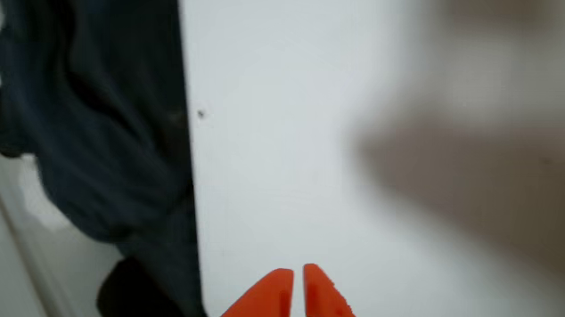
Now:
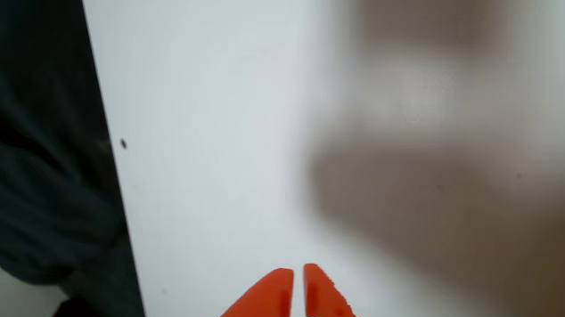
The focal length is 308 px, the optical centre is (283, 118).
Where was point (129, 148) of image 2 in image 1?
[206, 117]
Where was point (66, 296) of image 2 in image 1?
[121, 256]
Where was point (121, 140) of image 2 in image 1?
[198, 110]
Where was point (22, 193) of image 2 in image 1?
[100, 155]
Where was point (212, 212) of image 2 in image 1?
[279, 180]
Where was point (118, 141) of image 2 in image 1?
[195, 110]
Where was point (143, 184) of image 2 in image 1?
[215, 151]
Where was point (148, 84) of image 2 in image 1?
[233, 58]
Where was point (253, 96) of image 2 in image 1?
[335, 70]
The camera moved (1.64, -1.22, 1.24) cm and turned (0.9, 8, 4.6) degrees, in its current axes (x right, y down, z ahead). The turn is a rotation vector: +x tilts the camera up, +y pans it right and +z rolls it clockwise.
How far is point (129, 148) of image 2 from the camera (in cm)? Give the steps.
In image 1: (206, 117)
Lens distortion: small
Corrected for the turn = (206, 117) rotated by (-0.9, -8, -4.6) degrees = (159, 130)
Disparity in x = 159 - 129 = 30 px
Pixels from centre = 159 - 283 = -124 px
Depth = (focal length * move right - pixels from centre * move ahead) / disparity = (308 * 1.64 - (-124) * 1.24) / 30 = (505.12 - (-153.76)) / 30 = 658.88 / 30 = 22.0 cm
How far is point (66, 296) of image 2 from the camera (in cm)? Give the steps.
In image 1: (121, 256)
Lens distortion: small
Corrected for the turn = (121, 256) rotated by (-0.9, -8, -4.6) degrees = (73, 290)
Disparity in x = 73 - 66 = 7 px, too small to triangulate
Depth ~ 66.3 cm
